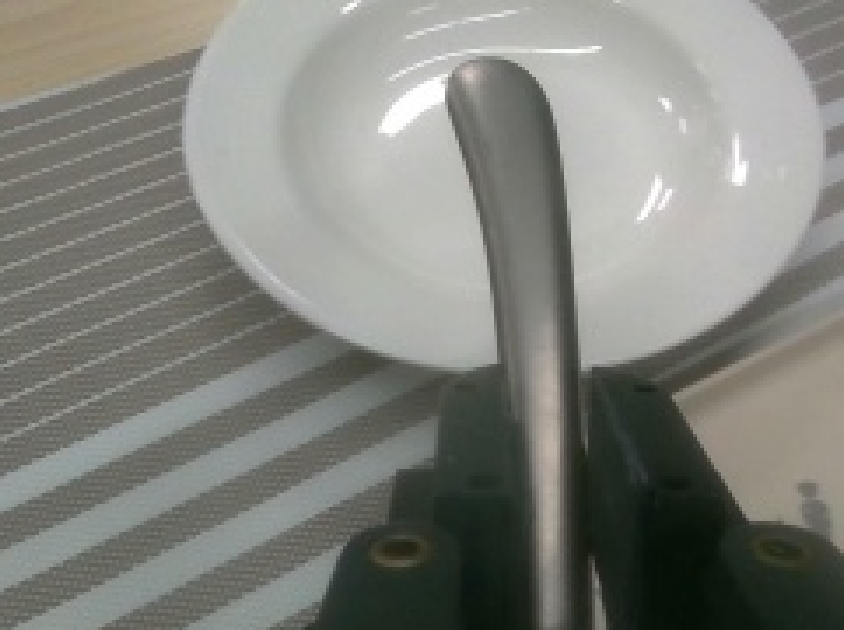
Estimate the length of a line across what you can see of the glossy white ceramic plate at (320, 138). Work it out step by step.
Physical span ≈ 19.9 cm
Opposite edges: (190, 168), (821, 168)
Apparent span = 821 − 190 = 631 px
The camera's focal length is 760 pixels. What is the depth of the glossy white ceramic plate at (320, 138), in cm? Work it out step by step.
Distance from the camera = focal length × physical span ÷ apparent span = 760 × 19.9 ÷ 631 = 24.0 cm
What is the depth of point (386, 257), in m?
0.246
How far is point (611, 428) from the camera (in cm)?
8.9
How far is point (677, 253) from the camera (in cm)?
23.6
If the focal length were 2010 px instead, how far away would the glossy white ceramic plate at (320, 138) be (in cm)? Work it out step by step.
Distance from the camera = focal length × physical span ÷ apparent span = 2010 × 19.9 ÷ 631 = 63.4 cm
